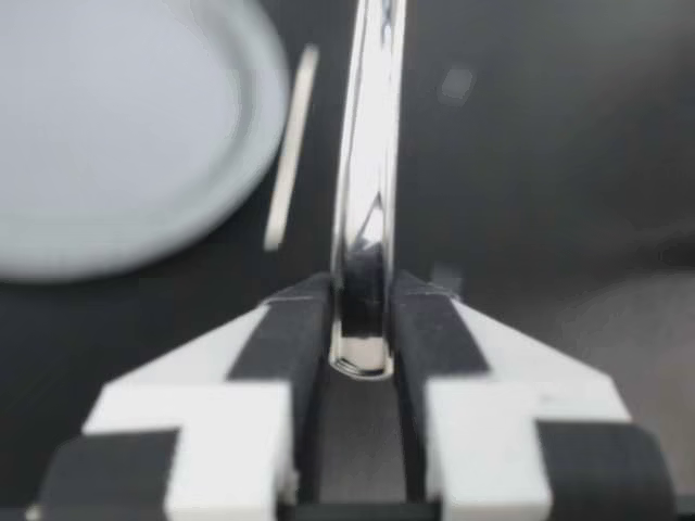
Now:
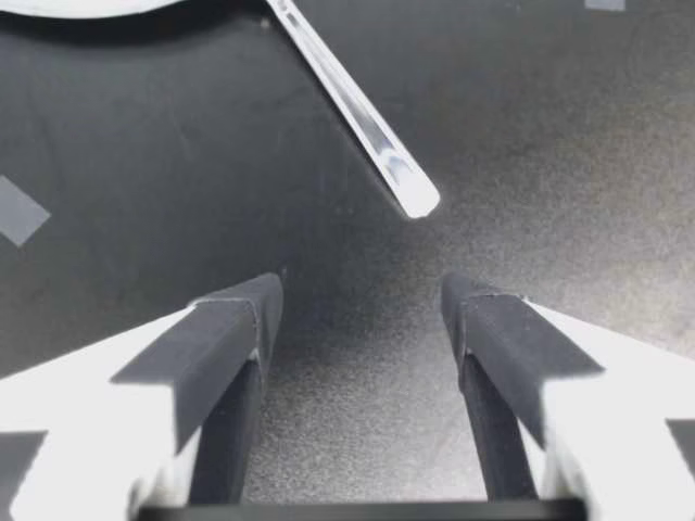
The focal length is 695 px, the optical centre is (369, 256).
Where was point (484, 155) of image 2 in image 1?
[339, 419]
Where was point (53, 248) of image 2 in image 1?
out of view
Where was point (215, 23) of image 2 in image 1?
[125, 284]
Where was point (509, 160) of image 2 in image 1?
[359, 424]
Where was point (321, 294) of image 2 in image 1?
out of view
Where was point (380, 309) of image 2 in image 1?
out of view
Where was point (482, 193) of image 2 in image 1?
[334, 452]
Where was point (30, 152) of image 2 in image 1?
out of view
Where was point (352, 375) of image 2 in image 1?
out of view
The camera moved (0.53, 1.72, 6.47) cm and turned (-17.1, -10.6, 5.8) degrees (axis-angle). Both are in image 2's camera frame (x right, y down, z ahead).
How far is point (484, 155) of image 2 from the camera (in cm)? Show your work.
Match in image 1: (339, 419)
Lens distortion: small
Without the rotation = (339, 419) rotated by (17.1, 10.6, -5.8) degrees = (474, 205)
Disparity in y = 205 - 155 = 50 px
Pixels from centre = 205 - 256 = -51 px
Depth = (focal length × move down - pixels from centre × move ahead) / disparity = (695 × 1.72 - (-51) × 6.47) / 50 = (1195.4 - (-329.97)) / 50 = 1525.37 / 50 = 30.5 cm
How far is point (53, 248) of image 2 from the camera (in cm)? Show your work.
Match in image 1: out of view, so can't triangulate
Depth ≈ 29.0 cm
